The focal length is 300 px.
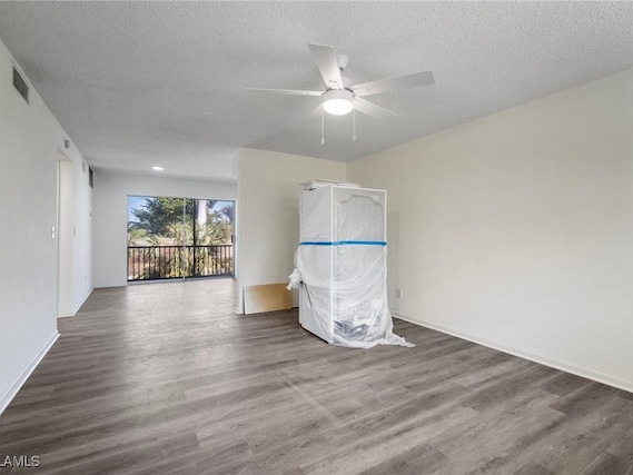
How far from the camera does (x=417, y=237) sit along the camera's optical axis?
3.90 metres

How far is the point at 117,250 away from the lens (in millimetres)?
6494

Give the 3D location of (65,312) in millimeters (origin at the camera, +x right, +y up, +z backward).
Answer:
(-3413, -1012, -4126)

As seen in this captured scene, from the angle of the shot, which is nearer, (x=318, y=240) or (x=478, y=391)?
(x=478, y=391)

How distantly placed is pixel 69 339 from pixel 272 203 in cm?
288

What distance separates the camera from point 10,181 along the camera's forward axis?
204cm

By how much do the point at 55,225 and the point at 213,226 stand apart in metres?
4.55

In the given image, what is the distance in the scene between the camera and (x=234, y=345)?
311 cm

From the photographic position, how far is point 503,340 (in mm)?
2960

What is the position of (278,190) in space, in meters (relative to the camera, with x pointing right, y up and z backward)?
(-0.58, 0.72, -4.64)

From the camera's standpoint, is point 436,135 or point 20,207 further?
point 436,135

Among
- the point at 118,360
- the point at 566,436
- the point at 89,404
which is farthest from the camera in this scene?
the point at 118,360

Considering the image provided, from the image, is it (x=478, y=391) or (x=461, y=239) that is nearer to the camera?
(x=478, y=391)

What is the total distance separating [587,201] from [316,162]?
3494 mm

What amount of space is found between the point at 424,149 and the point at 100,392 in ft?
13.2

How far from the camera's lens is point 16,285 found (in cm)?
214

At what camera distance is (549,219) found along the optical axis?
2629 mm

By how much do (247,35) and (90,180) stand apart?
5.48 m

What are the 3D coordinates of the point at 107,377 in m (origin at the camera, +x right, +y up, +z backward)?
(-1.65, -1.11, -2.40)

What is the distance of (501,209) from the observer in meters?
2.98

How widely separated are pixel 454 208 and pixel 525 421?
7.15 ft

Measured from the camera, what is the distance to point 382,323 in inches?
130

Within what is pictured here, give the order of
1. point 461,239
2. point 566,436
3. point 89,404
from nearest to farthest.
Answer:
1. point 566,436
2. point 89,404
3. point 461,239
